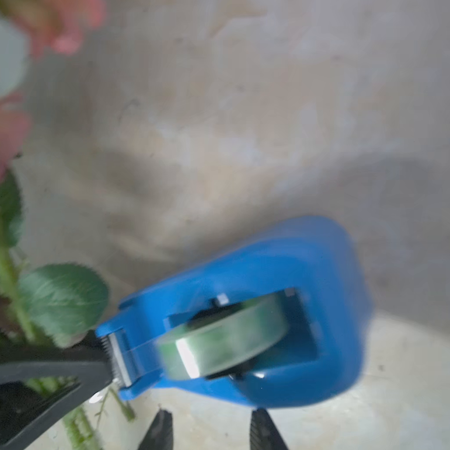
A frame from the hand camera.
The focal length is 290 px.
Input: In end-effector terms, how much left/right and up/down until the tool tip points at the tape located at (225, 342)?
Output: right by 0.3 centimetres, up by 2.0 centimetres
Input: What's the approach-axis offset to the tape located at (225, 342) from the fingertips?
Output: approximately 0.7 centimetres
